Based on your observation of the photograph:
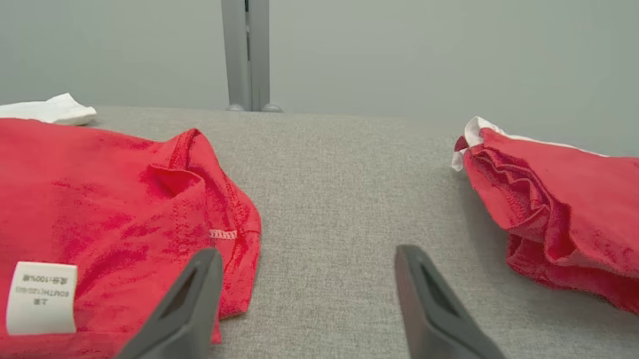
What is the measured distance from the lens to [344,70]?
77.0cm

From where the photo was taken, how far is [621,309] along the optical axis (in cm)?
23.4

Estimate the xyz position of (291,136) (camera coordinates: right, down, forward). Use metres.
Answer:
(-0.025, -0.038, 0.392)

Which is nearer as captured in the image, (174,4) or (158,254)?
(158,254)

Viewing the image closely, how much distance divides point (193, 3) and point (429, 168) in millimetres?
522

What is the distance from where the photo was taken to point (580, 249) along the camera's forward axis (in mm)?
192

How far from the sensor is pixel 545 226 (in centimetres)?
21.1

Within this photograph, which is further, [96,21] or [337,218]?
[96,21]

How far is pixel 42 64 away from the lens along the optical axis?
72.9cm

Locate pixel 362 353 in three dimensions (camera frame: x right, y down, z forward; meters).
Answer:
(0.020, 0.081, 0.199)

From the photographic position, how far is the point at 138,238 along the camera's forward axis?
214 millimetres

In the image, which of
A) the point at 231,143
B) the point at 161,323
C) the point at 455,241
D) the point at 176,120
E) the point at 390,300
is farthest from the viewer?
the point at 176,120

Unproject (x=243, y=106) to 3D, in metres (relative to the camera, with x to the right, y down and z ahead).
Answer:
(-0.136, -0.129, 0.792)

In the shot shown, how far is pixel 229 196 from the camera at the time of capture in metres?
0.270

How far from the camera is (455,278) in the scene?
244 millimetres

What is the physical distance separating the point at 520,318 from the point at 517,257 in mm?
32

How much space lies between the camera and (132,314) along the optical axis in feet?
0.603

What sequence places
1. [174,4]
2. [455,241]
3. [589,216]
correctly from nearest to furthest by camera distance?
1. [589,216]
2. [455,241]
3. [174,4]

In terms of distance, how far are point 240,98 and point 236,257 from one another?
0.582m

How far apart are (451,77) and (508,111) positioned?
5.05 inches

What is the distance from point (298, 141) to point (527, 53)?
1.807ft

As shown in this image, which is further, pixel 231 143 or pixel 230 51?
pixel 230 51

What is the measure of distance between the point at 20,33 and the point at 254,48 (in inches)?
15.09
